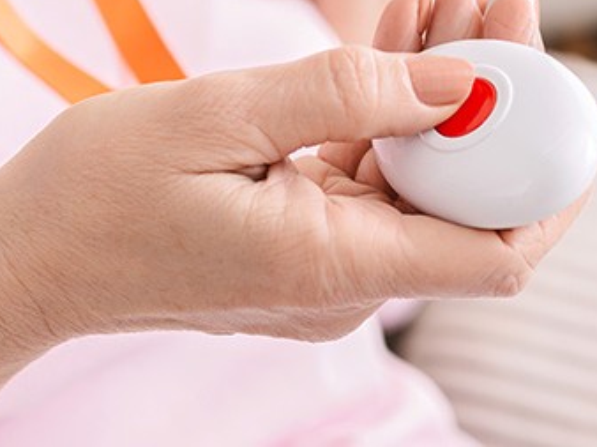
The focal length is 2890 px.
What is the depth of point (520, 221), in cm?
73.2
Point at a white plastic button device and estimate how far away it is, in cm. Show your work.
Pixel: (502, 142)
Opposite edges: (401, 195), (592, 94)
Size in pixels = sqrt((592 - 401)**2 + (195 - 94)**2) = 216 px
True size ~ 5.5 cm
Depth = focal length * true size / size in pixels = 2890 * 5.5 / 216 = 73.6 cm
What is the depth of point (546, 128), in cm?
73.7
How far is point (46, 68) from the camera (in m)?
0.90
